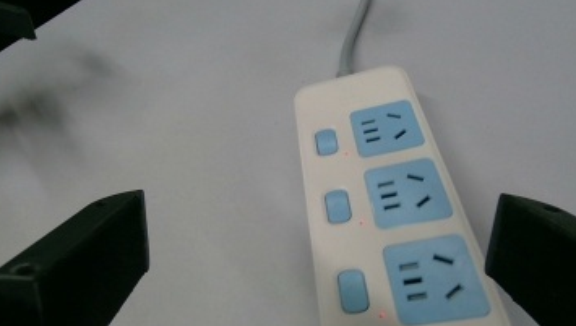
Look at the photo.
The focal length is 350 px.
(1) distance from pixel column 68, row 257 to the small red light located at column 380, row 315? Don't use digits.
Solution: Twelve centimetres.
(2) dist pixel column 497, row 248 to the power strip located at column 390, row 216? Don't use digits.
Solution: Eight centimetres.
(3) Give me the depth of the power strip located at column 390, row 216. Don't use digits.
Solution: Sixteen centimetres.
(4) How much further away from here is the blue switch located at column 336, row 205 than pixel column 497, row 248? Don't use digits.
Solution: Nine centimetres.
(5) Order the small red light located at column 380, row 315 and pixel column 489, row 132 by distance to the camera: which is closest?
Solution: The small red light located at column 380, row 315.
